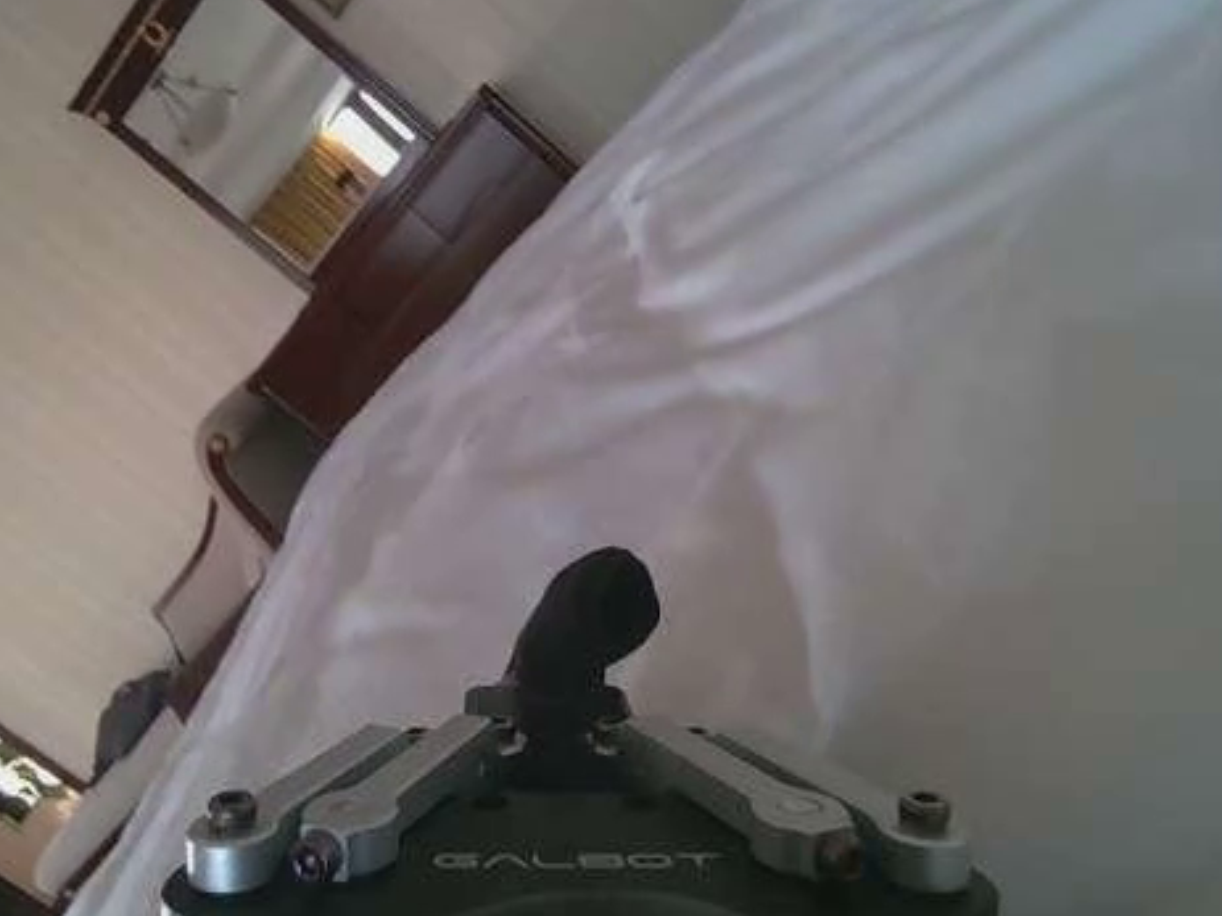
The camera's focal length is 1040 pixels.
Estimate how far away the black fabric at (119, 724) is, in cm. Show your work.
Physical size: about 41.1 cm
Edges: (95, 758), (160, 671)
Apparent size = sqrt((160 - 95)^2 + (758 - 671)^2) = 109 px
Depth = focal length * physical size / apparent size = 1040 * 41.1 / 109 = 392.1 cm
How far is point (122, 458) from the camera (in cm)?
385.2
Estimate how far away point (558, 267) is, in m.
0.930
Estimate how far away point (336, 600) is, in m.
0.736
